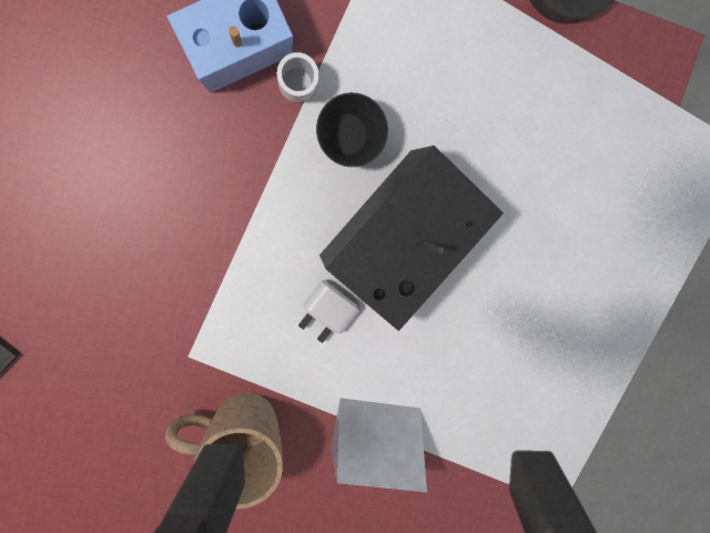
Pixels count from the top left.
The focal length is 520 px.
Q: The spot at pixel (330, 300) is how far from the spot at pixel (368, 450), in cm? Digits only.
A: 14.3
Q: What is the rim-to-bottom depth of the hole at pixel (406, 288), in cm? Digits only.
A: 1.0
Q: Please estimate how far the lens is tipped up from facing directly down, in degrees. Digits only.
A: 12
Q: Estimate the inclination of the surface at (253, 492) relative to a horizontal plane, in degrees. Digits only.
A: 88
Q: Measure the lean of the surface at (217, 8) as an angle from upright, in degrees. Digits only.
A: 90
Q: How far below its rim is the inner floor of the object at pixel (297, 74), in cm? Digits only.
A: 4.0
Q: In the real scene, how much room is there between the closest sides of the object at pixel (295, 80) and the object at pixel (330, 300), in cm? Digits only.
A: 15.9
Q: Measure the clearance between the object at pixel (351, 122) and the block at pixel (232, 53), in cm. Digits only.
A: 5.2
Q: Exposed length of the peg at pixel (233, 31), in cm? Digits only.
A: 3.0
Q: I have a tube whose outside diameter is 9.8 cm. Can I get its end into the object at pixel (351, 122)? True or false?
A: false
